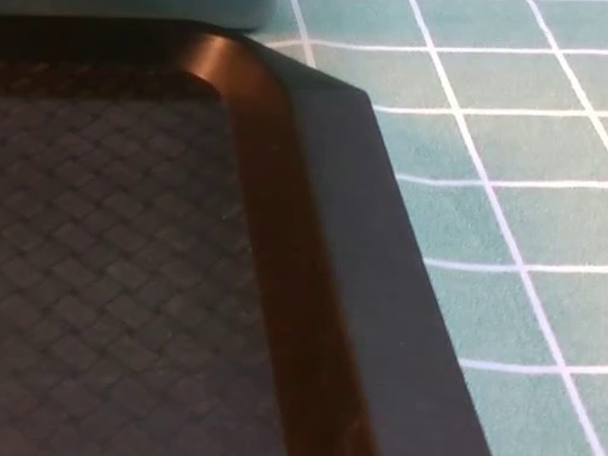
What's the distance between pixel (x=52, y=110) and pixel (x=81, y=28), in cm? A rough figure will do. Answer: 4
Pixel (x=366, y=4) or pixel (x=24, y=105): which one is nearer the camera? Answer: pixel (x=24, y=105)
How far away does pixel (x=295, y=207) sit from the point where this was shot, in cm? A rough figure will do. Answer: 31
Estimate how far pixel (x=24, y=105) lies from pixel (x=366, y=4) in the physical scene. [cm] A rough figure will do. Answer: 15
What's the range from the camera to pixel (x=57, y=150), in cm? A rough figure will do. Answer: 34
